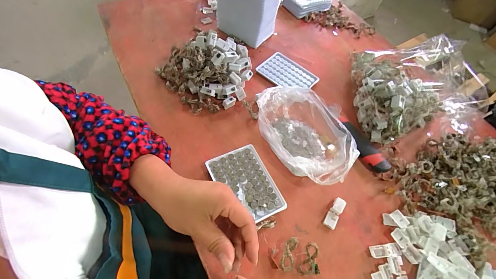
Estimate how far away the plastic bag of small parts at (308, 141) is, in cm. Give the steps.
Edge pixels: (273, 86), (340, 182)
Physical size ~ 22.6 cm
Apparent size = sqrt((340 - 273)**2 + (182 - 86)**2) = 117 px
Focal length ~ 230 px
Depth = focal length * physical size / apparent size = 230 * 22.6 / 117 = 44.4 cm
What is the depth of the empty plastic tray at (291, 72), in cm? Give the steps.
Edge pixels: (266, 59), (310, 88)
Physical size ~ 12.8 cm
Apparent size = sqrt((310 - 266)**2 + (88 - 59)**2) = 53 px
Depth = focal length * physical size / apparent size = 230 * 12.8 / 53 = 55.5 cm
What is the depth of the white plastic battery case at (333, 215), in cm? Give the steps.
Edge pixels: (341, 198), (327, 227)
Physical size ~ 5.5 cm
Apparent size = sqrt((341 - 327)**2 + (227 - 198)**2) = 32 px
Depth = focal length * physical size / apparent size = 230 * 5.5 / 32 = 39.5 cm
